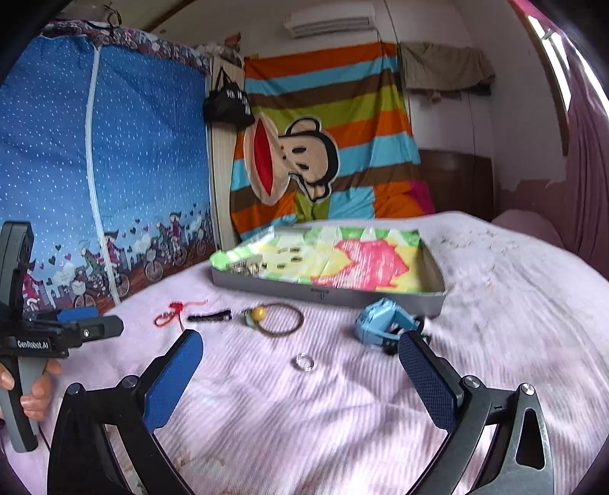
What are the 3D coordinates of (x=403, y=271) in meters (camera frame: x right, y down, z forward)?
(0.177, 0.010, 0.378)

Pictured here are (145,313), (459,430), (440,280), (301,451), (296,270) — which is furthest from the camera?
(296,270)

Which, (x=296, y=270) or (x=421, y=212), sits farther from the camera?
(x=421, y=212)

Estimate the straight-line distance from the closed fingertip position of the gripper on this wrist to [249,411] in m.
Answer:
0.090

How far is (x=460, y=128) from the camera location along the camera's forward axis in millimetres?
1212

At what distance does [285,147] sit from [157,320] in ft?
4.862

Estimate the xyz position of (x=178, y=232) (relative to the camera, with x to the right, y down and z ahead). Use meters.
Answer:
(-0.579, -0.157, 1.001)

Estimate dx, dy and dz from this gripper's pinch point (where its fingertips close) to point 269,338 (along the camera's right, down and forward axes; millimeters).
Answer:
(-36, 45, 123)

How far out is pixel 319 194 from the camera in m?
1.443

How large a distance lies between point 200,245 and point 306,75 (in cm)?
146.6

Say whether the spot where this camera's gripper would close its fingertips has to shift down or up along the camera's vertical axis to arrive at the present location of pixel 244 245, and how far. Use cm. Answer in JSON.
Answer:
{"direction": "up", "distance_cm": 7.5}

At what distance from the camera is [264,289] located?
321 millimetres

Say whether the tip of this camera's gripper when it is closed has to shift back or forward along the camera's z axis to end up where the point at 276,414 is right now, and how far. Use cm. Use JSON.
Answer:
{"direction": "forward", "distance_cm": 2.6}

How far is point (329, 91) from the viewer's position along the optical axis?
1372mm

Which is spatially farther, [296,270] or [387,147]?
[387,147]

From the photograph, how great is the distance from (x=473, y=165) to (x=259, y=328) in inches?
71.96

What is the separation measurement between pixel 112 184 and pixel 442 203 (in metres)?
1.897

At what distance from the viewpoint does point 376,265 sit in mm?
409

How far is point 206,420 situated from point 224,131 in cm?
159.5

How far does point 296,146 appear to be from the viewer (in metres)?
1.475

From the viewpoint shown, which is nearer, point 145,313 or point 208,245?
point 145,313

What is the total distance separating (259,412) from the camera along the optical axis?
0.507 ft

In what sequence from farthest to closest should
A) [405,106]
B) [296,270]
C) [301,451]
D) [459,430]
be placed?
[405,106], [296,270], [301,451], [459,430]

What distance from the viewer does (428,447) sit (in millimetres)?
108

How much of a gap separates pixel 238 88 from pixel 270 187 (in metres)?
0.709

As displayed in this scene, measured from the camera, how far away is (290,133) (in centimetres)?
148.0

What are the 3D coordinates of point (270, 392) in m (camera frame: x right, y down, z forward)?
(-0.027, 0.114, 0.187)
